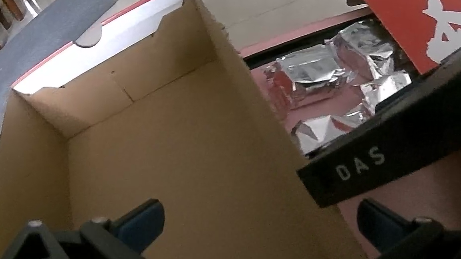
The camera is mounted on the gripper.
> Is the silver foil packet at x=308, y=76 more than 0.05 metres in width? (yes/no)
Yes
